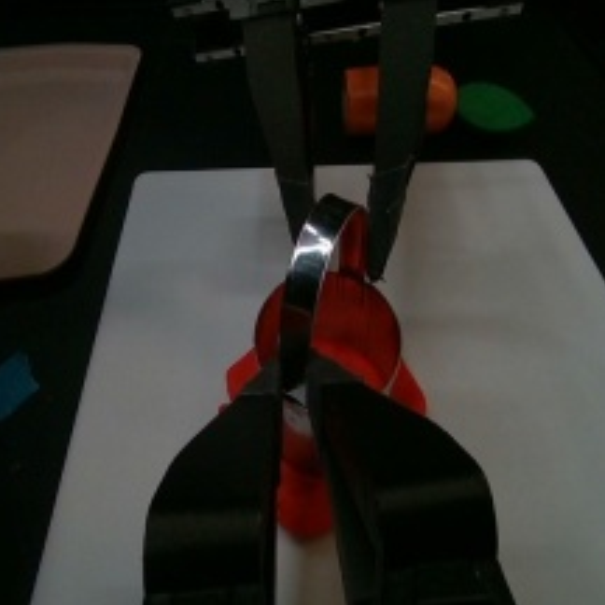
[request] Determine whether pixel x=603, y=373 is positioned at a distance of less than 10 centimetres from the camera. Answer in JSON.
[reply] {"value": false}
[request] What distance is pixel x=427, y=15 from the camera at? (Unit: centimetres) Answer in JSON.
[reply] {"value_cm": 16.3}
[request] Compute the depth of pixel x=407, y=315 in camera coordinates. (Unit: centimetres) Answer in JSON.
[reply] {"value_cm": 22.3}
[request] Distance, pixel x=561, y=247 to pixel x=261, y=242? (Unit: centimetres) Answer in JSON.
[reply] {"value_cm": 16.8}
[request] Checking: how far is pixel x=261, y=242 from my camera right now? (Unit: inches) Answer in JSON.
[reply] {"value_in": 9.9}
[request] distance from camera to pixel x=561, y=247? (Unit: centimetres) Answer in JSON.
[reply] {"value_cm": 24.9}
